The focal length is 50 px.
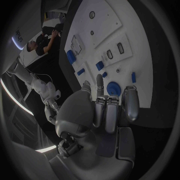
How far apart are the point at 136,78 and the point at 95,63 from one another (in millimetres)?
161

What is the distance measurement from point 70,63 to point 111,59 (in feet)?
0.800

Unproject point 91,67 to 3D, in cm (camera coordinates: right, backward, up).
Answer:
(0.0, -23.4, 8.5)

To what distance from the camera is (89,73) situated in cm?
24.4

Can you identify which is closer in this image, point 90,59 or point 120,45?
point 120,45

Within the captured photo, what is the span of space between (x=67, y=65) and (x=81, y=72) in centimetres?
24.4

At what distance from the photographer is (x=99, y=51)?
0.156 m

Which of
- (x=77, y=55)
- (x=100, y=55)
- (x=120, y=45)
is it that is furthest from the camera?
(x=77, y=55)

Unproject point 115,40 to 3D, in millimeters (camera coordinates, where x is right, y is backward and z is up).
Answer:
(65, -104, 106)

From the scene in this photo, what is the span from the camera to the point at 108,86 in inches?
8.12

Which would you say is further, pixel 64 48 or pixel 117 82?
pixel 64 48

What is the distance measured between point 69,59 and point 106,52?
8.78 inches

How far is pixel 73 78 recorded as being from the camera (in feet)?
1.442

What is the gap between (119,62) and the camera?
5.35 inches

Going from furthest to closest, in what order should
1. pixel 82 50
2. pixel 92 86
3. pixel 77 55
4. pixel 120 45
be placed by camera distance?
pixel 92 86 > pixel 77 55 > pixel 82 50 > pixel 120 45

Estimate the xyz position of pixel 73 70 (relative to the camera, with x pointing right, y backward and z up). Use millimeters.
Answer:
(-136, -374, 122)

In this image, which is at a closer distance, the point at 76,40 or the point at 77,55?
the point at 76,40

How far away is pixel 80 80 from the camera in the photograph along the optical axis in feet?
1.089

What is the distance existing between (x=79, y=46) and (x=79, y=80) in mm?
188

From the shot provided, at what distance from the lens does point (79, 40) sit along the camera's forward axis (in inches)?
7.00

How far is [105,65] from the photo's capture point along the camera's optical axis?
6.60 inches

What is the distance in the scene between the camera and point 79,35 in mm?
170

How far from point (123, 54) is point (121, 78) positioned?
6.8 cm
